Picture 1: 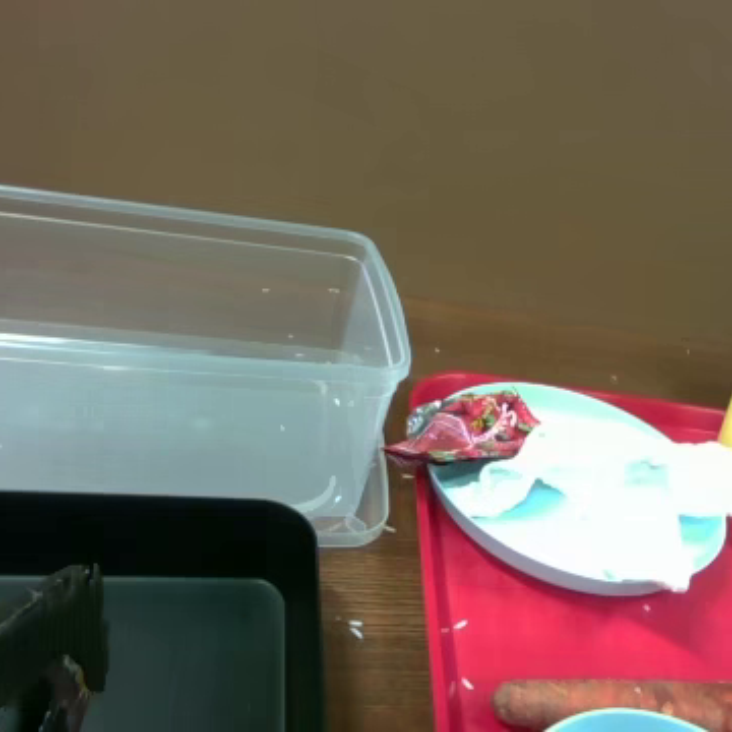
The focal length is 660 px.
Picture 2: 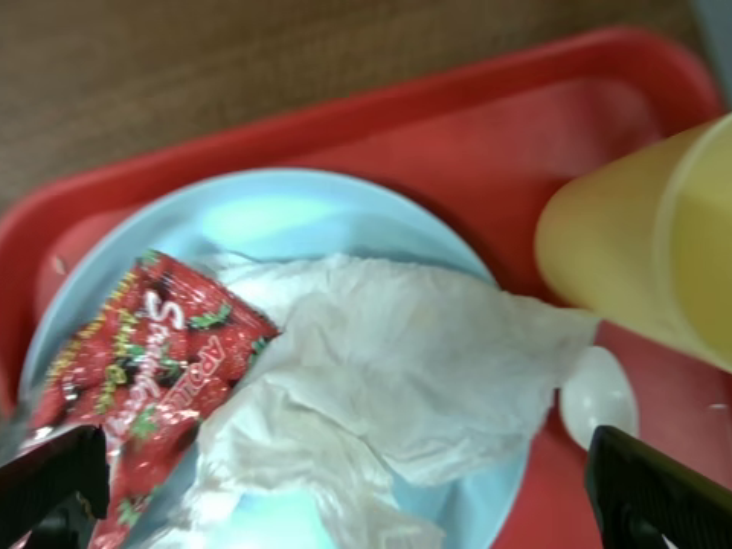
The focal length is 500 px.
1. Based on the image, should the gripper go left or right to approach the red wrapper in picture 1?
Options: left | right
right
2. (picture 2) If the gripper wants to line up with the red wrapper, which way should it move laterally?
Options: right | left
left
